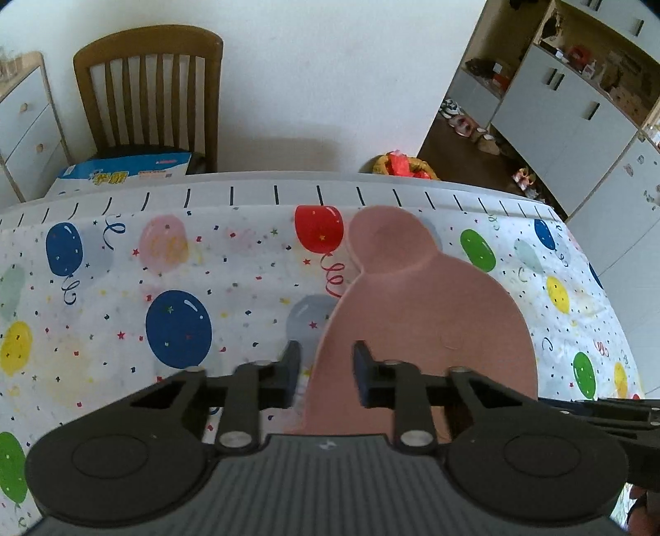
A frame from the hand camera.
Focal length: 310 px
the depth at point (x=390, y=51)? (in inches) approx. 29.0 in
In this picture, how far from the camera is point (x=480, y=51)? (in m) approx. 1.931 m
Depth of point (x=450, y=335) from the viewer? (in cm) approx. 21.5 cm
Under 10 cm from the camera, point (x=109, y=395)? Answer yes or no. no
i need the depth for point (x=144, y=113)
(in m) approx. 0.670 m
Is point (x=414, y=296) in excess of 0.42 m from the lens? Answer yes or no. no
